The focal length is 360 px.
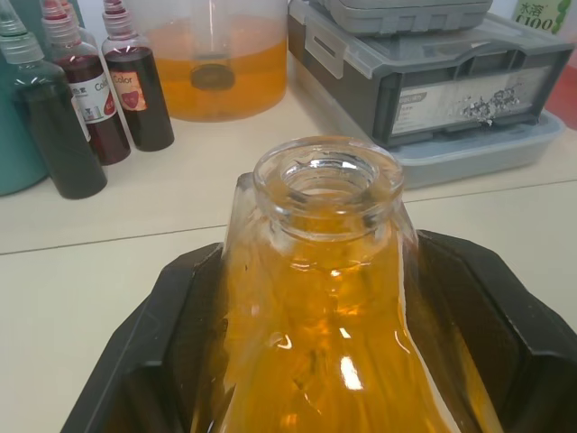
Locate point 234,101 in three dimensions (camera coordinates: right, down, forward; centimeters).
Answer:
(-5.4, -11.7, 36.1)

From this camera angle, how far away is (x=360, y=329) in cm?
6.9

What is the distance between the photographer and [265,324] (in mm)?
69

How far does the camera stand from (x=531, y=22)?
1.407 feet

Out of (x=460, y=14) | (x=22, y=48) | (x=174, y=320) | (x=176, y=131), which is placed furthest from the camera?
(x=176, y=131)

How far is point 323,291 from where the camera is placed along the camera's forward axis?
0.241ft

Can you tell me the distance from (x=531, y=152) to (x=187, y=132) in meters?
0.315

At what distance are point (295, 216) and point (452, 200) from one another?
240 millimetres

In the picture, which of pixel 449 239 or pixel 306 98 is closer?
pixel 449 239

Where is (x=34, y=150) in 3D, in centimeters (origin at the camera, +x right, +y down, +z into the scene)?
(-18.9, -4.9, 26.2)

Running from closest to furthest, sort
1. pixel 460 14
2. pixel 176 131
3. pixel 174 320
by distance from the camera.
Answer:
1. pixel 174 320
2. pixel 460 14
3. pixel 176 131

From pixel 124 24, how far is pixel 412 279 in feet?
0.989

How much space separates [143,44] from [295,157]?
262mm

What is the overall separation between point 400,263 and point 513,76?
275mm

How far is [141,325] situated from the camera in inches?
2.40

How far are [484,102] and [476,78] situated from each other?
25mm

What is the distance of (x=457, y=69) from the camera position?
25.5cm

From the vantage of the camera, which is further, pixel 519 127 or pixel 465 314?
pixel 519 127

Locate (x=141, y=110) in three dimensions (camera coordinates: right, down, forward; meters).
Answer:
(-0.126, -0.091, 0.305)

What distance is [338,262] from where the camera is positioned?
0.252 feet

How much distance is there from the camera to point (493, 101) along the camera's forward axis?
0.929ft

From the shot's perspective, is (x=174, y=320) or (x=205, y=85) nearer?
(x=174, y=320)

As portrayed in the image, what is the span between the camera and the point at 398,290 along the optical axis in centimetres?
7.5
